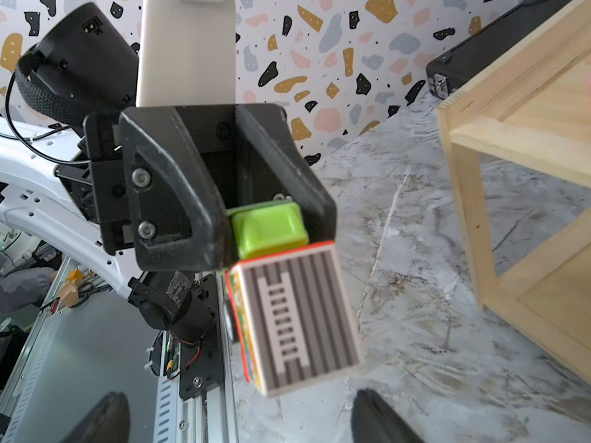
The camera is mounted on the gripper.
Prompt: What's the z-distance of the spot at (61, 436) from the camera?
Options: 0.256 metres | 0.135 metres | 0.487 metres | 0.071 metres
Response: 0.487 metres

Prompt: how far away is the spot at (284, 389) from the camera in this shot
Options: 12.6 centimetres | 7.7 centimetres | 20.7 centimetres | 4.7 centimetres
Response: 7.7 centimetres

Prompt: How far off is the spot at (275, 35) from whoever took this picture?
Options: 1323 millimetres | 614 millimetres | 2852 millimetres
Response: 614 millimetres

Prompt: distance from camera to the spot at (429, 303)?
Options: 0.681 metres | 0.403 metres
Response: 0.403 metres

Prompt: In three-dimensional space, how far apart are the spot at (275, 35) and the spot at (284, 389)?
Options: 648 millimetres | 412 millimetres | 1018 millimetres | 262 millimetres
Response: 648 millimetres

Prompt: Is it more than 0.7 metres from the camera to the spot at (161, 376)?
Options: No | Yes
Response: No

